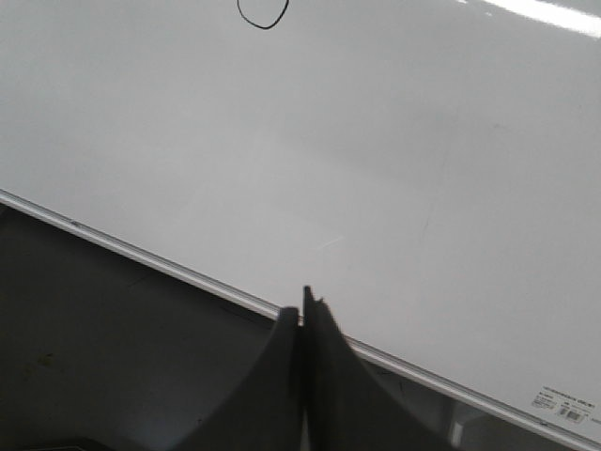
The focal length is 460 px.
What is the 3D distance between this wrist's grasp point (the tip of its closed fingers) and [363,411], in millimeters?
47

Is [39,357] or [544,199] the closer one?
[544,199]

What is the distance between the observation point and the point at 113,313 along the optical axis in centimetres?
117.0

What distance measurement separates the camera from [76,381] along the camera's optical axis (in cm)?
108.6

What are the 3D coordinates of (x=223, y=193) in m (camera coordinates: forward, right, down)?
(0.446, -0.072, -0.021)

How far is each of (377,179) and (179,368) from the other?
898mm

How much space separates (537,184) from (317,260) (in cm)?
19.8

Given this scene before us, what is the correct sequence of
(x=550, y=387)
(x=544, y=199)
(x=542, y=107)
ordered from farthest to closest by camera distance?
(x=550, y=387), (x=544, y=199), (x=542, y=107)

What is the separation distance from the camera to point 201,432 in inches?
2.56

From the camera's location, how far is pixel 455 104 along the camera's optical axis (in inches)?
13.87

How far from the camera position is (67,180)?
0.501 m

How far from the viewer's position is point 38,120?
0.480 m

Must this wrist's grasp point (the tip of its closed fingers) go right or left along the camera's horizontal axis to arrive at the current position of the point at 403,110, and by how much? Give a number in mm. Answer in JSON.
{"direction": "right", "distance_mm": 80}

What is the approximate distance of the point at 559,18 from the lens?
312mm

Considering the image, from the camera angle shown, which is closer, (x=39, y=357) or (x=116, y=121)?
(x=116, y=121)

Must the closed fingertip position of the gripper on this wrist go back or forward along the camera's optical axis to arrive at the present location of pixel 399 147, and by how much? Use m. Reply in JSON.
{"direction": "forward", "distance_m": 0.261}

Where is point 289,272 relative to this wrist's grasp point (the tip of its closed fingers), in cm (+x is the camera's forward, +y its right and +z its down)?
(34.3, -1.1, 2.6)

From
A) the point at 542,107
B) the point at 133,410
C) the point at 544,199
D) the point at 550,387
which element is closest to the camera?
the point at 542,107

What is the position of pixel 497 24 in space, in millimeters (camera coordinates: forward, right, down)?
(324, 139, -132)

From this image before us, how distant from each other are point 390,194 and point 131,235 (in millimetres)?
283

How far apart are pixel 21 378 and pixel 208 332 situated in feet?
1.418

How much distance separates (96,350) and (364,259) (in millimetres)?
932

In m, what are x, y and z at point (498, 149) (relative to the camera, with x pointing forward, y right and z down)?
(0.356, 0.153, -0.050)

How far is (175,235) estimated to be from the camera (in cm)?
48.5

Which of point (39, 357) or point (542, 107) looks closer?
point (542, 107)

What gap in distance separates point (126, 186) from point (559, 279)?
1.347 ft

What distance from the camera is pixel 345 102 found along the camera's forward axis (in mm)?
377
